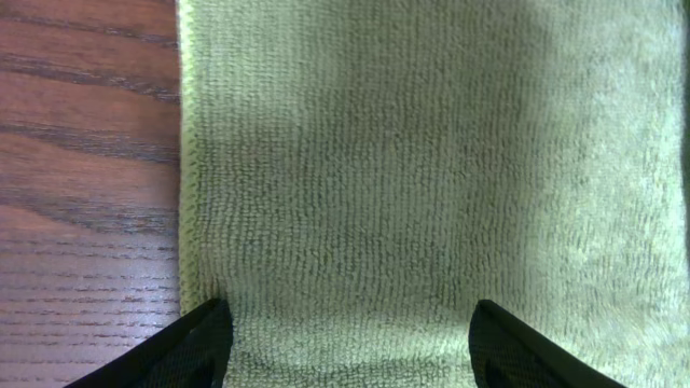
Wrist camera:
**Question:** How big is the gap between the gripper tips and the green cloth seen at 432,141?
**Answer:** roughly 5.5 centimeters

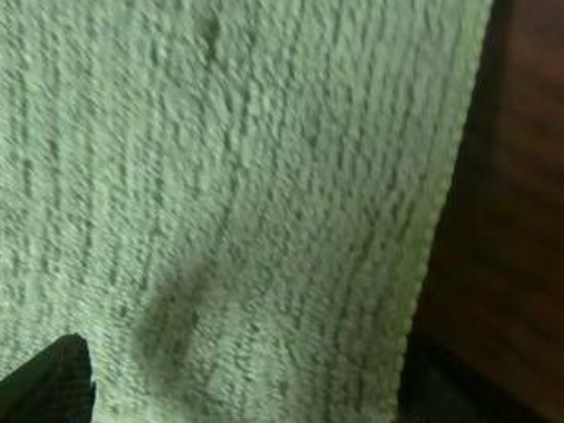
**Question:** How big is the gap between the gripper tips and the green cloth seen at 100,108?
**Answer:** roughly 5.9 centimeters

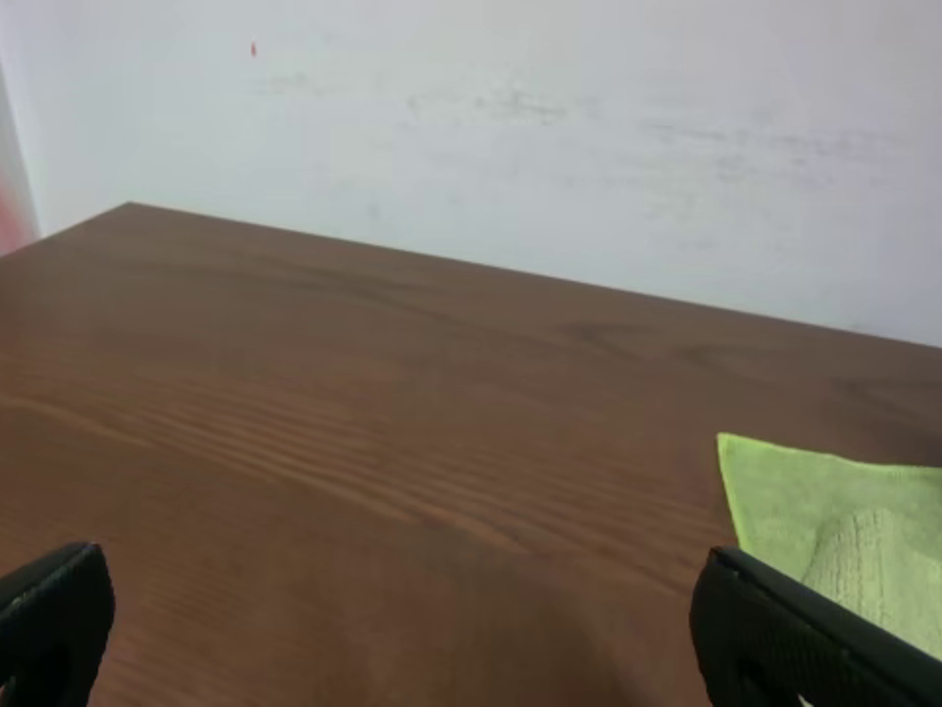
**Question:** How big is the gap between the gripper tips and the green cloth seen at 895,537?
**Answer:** roughly 36.8 centimeters

